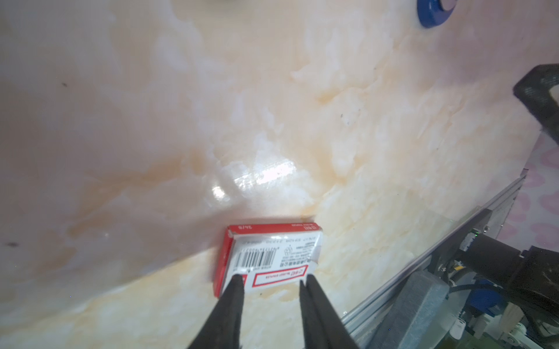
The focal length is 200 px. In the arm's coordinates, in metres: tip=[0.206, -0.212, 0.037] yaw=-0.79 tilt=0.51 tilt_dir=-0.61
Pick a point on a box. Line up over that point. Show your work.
Box: pixel (272, 253)
Spot straight below the gripper: (251, 255)
Error right in the picture ≈ 0.013 m
Error up in the picture ≈ -0.003 m
Picture right, in the arm's axes = (cos(yaw), sin(yaw)) = (cos(-0.79), sin(-0.79)) = (0.704, -0.710)
Picture up, in the arm's axes = (-sin(yaw), cos(yaw)) = (0.710, 0.704)
Move = error right × picture right + error up × picture up = 0.013 × (0.704, -0.710) + (-0.003) × (0.710, 0.704) = (0.007, -0.011) m
New position = tip + move = (0.206, -0.212) + (0.007, -0.011) = (0.213, -0.223) m
Distance to move = √(0.007² + (-0.011)²) = 0.013 m
Lined up to begin with (within 0.02 m)? 0.013 < 0.02, so yes
